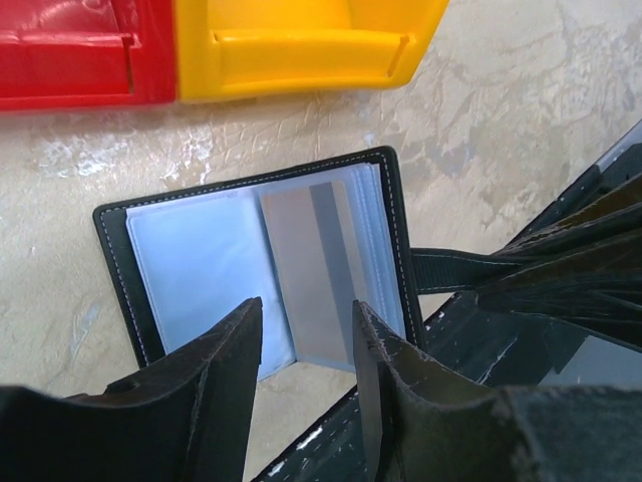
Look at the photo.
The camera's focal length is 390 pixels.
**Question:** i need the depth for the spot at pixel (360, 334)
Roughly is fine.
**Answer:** Its depth is about 0.11 m.

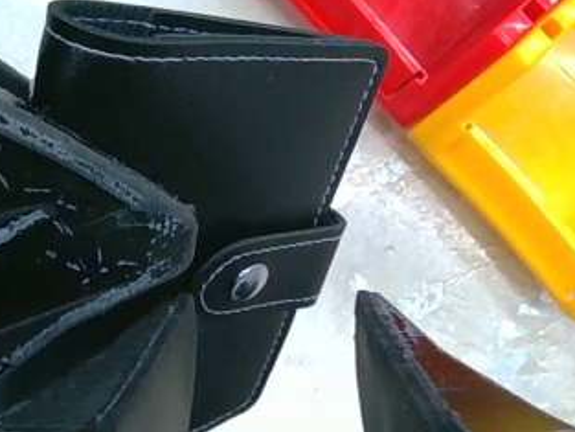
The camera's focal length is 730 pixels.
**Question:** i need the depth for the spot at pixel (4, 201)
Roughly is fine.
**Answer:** Its depth is about 0.10 m.

